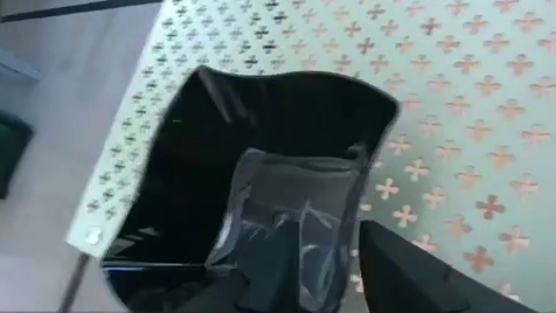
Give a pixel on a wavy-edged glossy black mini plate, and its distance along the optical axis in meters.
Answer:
(261, 169), 0.129 meters

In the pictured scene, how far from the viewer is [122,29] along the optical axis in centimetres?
233.0

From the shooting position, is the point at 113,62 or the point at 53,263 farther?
the point at 113,62

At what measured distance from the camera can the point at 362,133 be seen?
0.375 ft

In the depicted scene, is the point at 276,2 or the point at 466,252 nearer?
the point at 466,252

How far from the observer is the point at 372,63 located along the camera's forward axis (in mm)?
144

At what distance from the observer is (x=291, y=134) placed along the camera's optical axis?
0.125 metres

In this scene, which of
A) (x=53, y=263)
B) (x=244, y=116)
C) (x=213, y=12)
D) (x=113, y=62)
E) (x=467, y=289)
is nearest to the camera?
(x=467, y=289)

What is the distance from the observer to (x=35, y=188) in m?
2.218

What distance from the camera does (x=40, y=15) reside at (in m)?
3.021

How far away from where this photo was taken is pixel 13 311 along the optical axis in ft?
6.334

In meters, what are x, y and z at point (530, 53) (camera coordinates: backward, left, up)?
(-0.116, -0.079, 0.032)

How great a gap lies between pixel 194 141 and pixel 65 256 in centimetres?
206.5

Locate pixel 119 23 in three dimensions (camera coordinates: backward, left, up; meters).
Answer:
(-2.368, 0.955, 0.799)

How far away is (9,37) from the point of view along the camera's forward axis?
10.374 feet

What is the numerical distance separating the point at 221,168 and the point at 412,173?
0.216 feet

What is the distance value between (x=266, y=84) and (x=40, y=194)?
2.456m

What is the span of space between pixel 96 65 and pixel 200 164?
2.501 m
